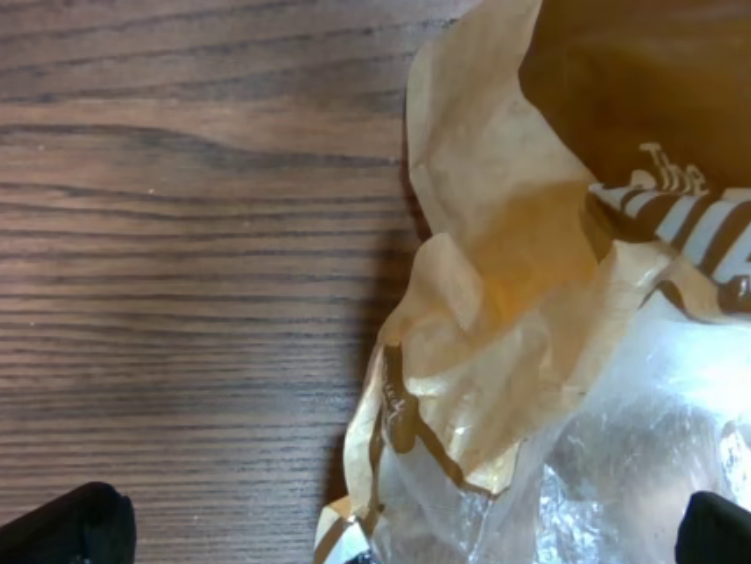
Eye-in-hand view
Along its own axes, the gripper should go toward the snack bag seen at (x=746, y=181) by 4 cm to the right and 6 cm up.
